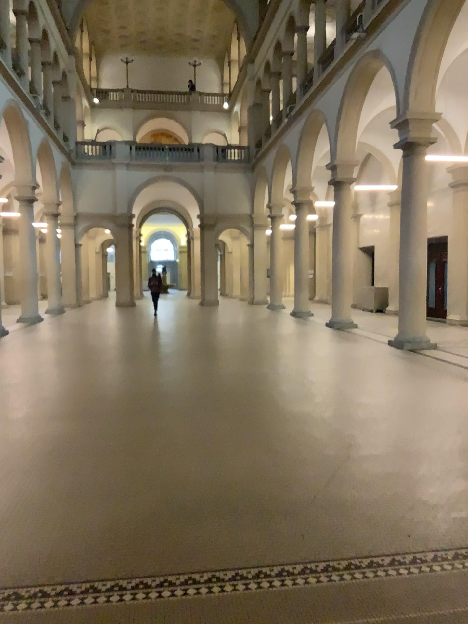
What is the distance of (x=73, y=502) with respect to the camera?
3510 millimetres

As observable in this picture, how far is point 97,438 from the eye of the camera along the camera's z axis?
4762 millimetres

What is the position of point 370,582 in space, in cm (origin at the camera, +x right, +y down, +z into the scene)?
(69, 139, 262)

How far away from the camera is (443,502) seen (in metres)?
3.50

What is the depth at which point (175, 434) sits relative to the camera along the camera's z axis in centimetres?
488

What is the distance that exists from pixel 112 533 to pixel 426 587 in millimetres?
1755

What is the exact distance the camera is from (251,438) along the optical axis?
474 cm

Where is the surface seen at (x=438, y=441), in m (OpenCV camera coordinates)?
(1.82, 1.21, 4.62)

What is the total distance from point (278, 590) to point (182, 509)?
1012mm

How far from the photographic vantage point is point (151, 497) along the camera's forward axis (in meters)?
3.59

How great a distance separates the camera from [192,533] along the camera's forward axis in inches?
122

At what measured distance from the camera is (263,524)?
10.5ft

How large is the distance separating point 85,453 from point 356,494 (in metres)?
2.24

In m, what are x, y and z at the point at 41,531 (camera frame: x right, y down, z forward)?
(-1.15, 1.36, 3.13)

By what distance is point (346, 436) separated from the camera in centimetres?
478
